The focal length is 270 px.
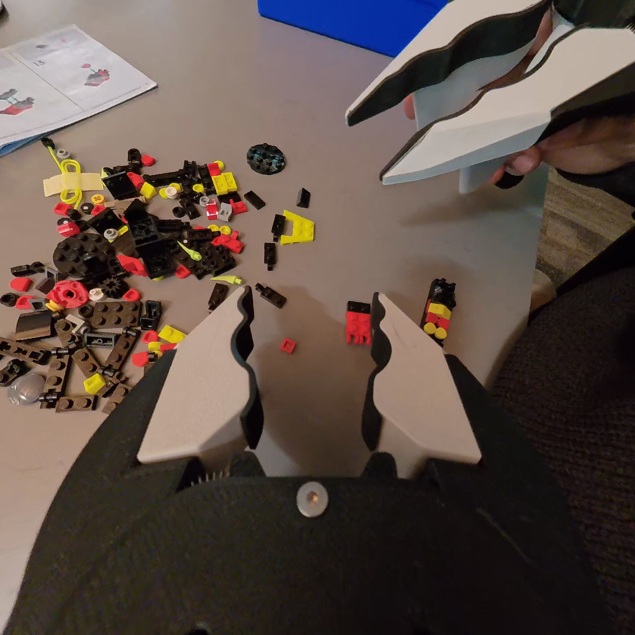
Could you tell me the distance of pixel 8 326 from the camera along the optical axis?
5.86 inches

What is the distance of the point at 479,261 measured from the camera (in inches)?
8.94

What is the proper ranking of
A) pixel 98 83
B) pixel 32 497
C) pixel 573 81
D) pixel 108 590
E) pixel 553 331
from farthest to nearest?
pixel 98 83 → pixel 553 331 → pixel 32 497 → pixel 573 81 → pixel 108 590

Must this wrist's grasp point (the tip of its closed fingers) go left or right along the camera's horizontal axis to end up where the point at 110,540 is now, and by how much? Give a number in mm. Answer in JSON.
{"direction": "left", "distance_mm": 37}

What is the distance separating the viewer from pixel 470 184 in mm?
150

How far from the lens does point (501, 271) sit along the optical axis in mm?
227

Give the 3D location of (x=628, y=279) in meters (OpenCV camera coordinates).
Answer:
(0.241, -0.029, 0.206)

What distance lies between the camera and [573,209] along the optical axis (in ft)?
4.731

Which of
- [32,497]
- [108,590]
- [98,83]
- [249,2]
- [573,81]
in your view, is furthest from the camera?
[249,2]

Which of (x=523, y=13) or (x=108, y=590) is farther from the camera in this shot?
(x=523, y=13)

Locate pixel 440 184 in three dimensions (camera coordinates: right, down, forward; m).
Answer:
(0.117, -0.127, 0.254)

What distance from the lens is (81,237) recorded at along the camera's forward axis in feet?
0.557

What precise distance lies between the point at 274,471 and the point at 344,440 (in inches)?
1.70

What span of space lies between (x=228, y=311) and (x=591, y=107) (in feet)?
0.529

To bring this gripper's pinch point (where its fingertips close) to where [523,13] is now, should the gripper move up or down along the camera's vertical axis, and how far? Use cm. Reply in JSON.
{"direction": "up", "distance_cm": 11.7}

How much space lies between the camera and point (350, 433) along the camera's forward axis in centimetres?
15.9

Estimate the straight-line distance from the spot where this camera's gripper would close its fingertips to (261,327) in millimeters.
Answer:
48

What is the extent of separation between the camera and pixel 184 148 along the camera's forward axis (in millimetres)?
217

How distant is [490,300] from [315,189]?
170mm

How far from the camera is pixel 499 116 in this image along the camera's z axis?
0.106m

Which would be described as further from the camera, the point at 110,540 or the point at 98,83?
the point at 98,83

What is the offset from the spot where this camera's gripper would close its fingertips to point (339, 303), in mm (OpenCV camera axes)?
(16, 5, 38)

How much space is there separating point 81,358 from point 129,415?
4.32 inches

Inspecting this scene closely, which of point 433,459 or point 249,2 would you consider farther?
point 249,2

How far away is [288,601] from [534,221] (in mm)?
335

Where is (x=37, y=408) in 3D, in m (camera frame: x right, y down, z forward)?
(-0.145, 0.047, 0.137)

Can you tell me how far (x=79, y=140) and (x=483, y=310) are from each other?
33.7 centimetres
